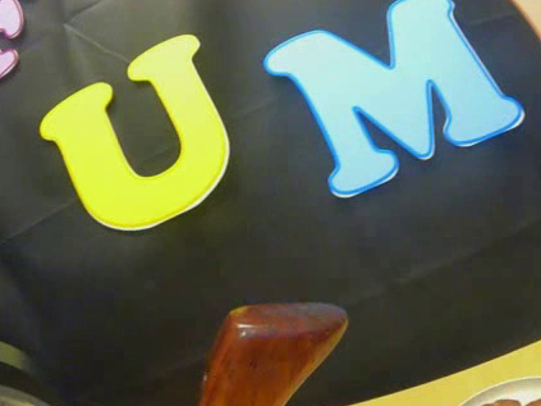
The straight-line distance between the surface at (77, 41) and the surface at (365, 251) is 0.73 m.
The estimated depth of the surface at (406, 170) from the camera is 0.66 m.
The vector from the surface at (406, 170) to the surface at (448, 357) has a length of 0.40 m.
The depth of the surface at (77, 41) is 0.71 m.
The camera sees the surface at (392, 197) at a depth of 0.67 m.
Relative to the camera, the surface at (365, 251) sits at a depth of 0.67 m.
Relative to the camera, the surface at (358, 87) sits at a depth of 0.67 m.
